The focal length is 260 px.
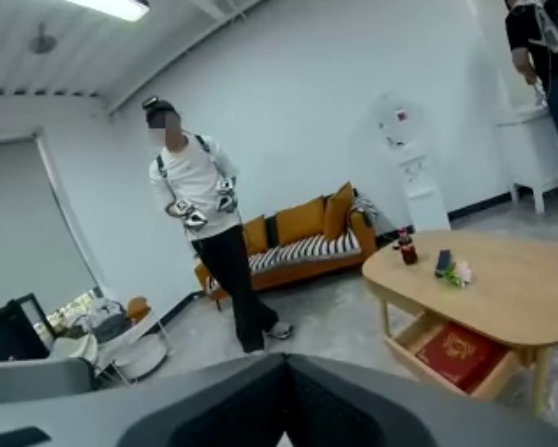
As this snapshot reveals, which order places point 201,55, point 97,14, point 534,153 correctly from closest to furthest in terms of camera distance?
1. point 534,153
2. point 97,14
3. point 201,55

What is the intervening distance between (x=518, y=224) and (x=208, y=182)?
232.9cm

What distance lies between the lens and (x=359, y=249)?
1.945m

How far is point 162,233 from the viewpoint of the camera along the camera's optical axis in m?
3.472

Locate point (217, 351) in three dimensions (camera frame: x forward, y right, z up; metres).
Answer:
(1.962, -0.494, -1.006)

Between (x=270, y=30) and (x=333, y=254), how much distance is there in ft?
7.421

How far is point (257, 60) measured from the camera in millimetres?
2467

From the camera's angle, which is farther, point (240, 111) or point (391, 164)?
point (240, 111)

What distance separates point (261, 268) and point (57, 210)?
2266 millimetres

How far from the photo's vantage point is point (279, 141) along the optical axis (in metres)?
2.642

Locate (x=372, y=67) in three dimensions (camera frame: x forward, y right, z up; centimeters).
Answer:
(217.0, 84.6, 144.5)

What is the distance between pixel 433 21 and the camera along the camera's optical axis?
1861 mm

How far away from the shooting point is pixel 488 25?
170.2 cm

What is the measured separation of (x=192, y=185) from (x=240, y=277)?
0.636 meters

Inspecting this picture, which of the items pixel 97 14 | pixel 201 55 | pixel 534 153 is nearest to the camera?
pixel 534 153

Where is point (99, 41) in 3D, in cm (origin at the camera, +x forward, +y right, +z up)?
(207.7, -179.9, 180.3)

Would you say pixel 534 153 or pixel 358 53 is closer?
pixel 534 153

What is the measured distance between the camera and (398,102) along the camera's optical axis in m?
1.974

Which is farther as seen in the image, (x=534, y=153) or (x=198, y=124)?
(x=198, y=124)

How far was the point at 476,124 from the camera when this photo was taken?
2001mm

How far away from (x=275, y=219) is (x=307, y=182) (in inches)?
19.64

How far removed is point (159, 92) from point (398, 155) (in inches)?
109.56

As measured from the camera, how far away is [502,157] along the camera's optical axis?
1.983m
